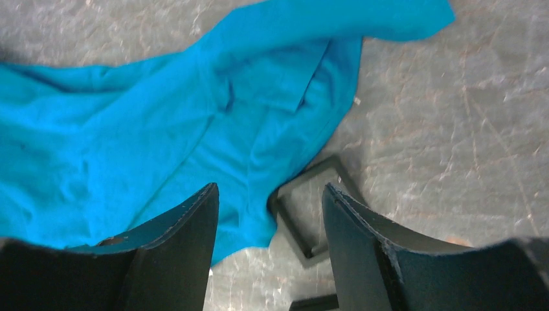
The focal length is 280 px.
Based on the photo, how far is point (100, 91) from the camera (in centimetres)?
26.2

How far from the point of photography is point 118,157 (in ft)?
0.902

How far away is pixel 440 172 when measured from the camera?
8.45 inches

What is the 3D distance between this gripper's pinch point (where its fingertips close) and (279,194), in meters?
0.090

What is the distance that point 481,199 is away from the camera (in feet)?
0.690

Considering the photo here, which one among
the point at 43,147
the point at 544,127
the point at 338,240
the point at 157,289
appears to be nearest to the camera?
the point at 157,289

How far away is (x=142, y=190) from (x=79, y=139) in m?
0.081

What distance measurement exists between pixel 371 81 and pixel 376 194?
0.296 feet

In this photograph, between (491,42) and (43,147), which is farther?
(43,147)

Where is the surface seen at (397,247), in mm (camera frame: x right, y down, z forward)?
(29, 21, 66)

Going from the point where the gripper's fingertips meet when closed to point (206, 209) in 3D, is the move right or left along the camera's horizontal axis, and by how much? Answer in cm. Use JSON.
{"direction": "left", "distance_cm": 2.7}

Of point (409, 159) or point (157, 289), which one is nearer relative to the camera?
point (157, 289)

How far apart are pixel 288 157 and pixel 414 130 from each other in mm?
99

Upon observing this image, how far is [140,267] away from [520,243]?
0.067 m

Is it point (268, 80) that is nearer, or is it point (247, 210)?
point (268, 80)

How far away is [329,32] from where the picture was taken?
19.5cm

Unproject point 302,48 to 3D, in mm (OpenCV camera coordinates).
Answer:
(22, -81, 211)

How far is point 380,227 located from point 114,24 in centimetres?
29.4

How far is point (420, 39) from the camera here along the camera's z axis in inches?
8.12

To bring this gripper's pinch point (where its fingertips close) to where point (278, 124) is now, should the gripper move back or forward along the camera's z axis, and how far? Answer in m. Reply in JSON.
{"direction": "forward", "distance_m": 0.074}

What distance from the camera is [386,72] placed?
21.5 centimetres

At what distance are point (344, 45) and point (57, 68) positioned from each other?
0.274 metres

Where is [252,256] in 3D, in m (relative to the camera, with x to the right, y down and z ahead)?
(-0.019, 0.093, 0.259)

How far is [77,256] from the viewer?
1.69 inches

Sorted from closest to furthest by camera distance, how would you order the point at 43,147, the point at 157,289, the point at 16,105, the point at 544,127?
1. the point at 157,289
2. the point at 544,127
3. the point at 16,105
4. the point at 43,147

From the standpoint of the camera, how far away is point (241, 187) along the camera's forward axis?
9.88 inches

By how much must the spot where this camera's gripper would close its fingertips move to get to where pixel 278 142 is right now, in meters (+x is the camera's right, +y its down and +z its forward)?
(0.006, -0.028, 0.078)
